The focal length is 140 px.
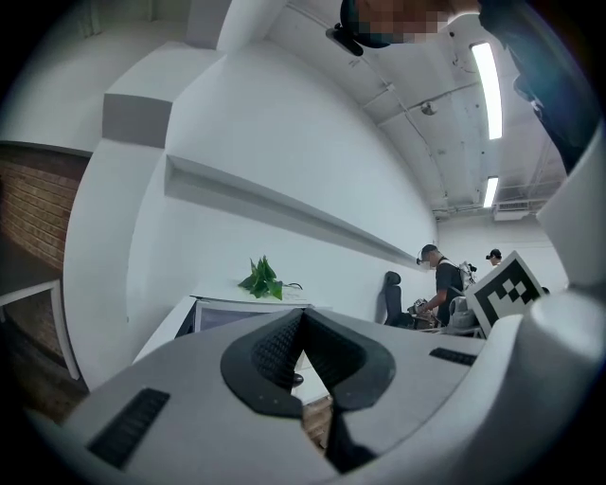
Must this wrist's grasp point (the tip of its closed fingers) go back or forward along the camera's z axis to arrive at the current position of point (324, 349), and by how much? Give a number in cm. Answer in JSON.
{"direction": "back", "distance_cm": 3.1}

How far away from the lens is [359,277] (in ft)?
4.294

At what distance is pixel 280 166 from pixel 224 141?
1.035ft

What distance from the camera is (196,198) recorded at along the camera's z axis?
2.102 feet

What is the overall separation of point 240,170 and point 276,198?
263 millimetres

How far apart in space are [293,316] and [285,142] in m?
0.913

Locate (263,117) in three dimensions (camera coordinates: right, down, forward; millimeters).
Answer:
(-231, -719, 673)

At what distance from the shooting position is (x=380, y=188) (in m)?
1.306

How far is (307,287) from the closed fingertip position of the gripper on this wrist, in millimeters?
929

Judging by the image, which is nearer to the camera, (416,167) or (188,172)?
(188,172)

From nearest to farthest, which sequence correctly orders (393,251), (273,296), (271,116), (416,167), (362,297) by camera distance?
(273,296)
(271,116)
(362,297)
(393,251)
(416,167)

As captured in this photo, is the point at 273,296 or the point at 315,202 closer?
the point at 273,296

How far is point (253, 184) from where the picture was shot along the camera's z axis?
67.2 centimetres

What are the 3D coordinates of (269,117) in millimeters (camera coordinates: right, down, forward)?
(-202, -734, 692)

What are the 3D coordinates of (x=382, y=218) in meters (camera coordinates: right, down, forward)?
(0.769, -0.211, 1.281)

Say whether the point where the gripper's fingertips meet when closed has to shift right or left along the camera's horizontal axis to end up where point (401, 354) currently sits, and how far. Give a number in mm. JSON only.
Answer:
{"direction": "right", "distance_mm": 36}

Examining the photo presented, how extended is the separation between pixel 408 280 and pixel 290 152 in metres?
2.573

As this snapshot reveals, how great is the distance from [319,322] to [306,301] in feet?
1.310

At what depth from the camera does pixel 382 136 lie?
1512 mm

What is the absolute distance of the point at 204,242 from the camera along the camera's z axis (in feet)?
2.171

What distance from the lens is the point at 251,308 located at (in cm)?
34.8

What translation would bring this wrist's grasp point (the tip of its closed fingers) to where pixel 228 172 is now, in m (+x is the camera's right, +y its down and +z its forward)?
(-0.354, -0.366, 0.476)

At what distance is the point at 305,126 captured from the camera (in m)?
0.833

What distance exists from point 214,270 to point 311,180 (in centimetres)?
76.2

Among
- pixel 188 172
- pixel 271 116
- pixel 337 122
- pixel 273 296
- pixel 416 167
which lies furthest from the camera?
pixel 416 167

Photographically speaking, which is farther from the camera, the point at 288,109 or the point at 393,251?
the point at 393,251

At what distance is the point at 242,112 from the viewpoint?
606mm
